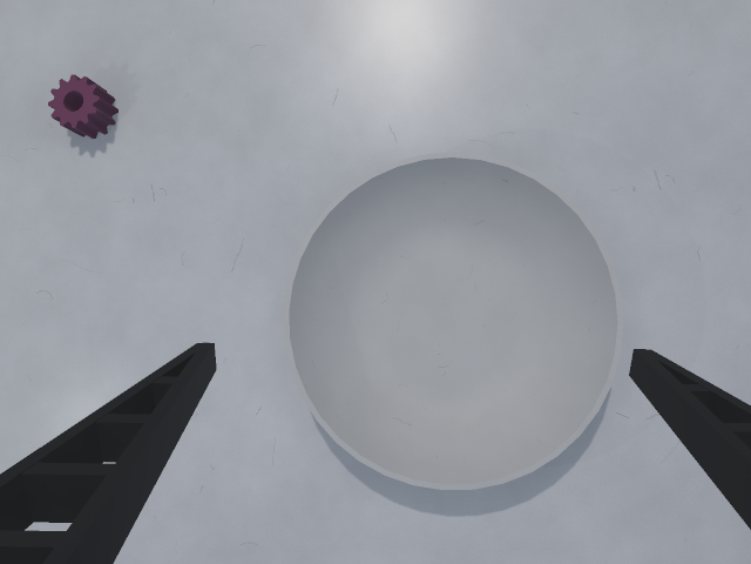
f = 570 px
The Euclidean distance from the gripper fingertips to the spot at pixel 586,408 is 18.3 centimeters.
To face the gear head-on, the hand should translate 18.9 centimeters to the left and 4.9 centimeters up.
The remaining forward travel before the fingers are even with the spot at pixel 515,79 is 23.4 centimeters.
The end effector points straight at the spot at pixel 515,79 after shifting 7.0 centimeters to the right and 6.8 centimeters up.
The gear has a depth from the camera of 35.3 centimeters.
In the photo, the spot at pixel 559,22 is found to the right of the gripper.
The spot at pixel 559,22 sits 34.6 centimeters from the camera.
